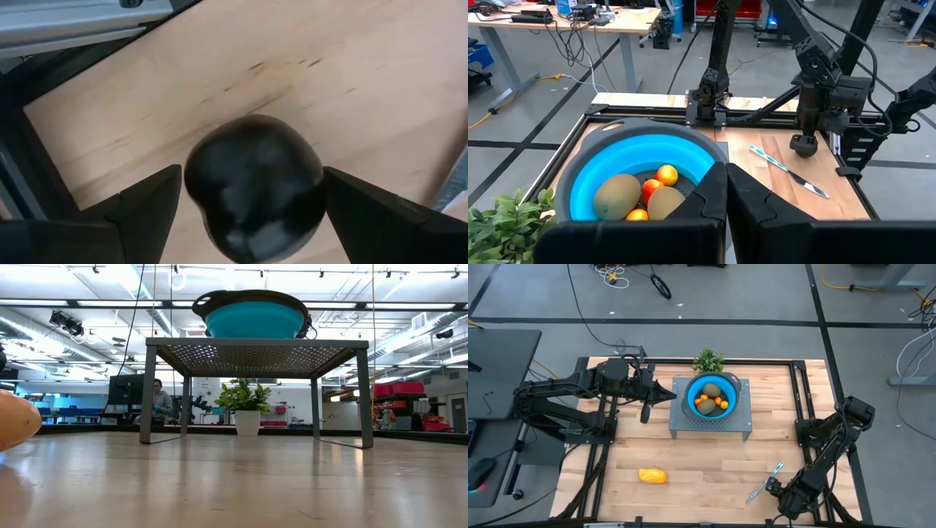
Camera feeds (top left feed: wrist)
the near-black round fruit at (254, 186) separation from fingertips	2.9 centimeters.
